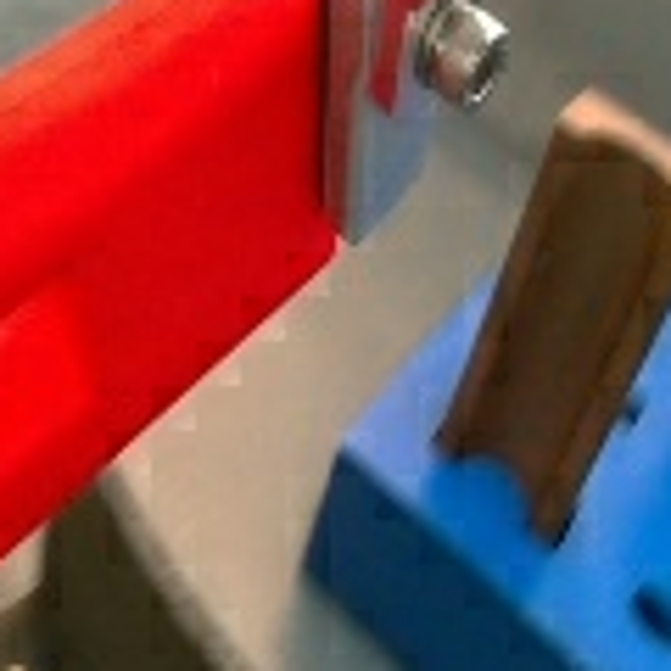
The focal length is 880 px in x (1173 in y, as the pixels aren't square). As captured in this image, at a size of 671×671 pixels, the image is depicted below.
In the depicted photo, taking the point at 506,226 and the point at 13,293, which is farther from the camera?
the point at 506,226

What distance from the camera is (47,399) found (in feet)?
0.421

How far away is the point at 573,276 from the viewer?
284mm

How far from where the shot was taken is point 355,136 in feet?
0.456

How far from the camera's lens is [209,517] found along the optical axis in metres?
0.327

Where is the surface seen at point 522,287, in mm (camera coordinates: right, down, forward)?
(59, -12, 283)

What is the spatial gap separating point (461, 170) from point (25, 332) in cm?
47.5

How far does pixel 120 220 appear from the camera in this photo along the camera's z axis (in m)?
0.120

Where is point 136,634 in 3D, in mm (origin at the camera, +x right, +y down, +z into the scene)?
(-55, 62, 240)

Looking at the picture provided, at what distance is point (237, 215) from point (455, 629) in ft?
0.617

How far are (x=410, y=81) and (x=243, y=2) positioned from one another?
27 mm

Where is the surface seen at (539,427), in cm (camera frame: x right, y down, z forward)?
(6.9, 2.3, 30.6)

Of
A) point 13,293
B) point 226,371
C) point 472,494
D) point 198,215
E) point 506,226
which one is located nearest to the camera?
point 13,293

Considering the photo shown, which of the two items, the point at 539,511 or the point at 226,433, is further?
the point at 226,433

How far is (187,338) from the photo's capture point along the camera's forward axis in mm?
143

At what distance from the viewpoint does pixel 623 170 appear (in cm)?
26.7

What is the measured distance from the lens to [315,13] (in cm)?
13.2

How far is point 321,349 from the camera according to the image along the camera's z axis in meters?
0.413

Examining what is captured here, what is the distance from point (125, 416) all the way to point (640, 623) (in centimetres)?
21.1

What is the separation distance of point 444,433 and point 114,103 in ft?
0.703

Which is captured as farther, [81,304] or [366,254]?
[366,254]

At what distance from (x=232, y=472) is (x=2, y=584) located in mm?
97

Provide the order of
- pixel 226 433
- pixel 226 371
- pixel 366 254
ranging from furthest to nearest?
pixel 366 254 → pixel 226 371 → pixel 226 433
